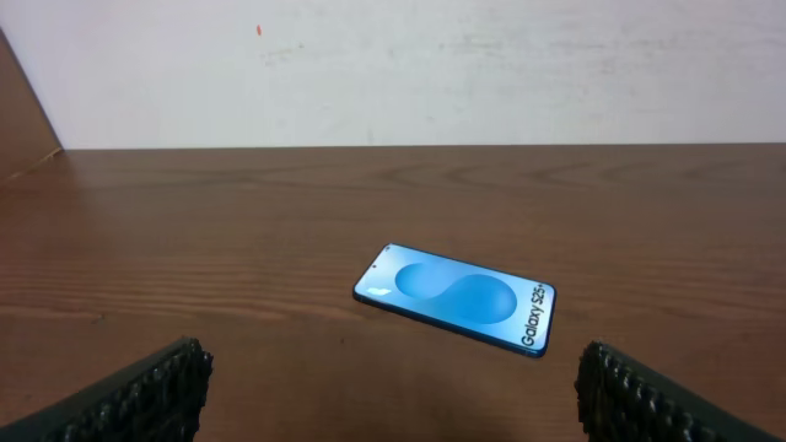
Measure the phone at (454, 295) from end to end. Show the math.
Real span ≈ 15.6 cm
Endpoints: (366, 270), (551, 323)
Apparent span = √((551 - 366)² + (323 - 270)²) = 192 px
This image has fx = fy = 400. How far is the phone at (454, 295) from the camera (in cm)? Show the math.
Depth = focal length × real span / apparent span = 400 × 15.6 / 192 = 32.5 cm
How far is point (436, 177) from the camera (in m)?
0.51
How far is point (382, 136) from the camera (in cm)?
59.5
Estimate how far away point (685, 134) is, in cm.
58.5
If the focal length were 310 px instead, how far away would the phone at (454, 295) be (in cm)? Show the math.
Depth = focal length × real span / apparent span = 310 × 15.6 / 192 = 25.2 cm
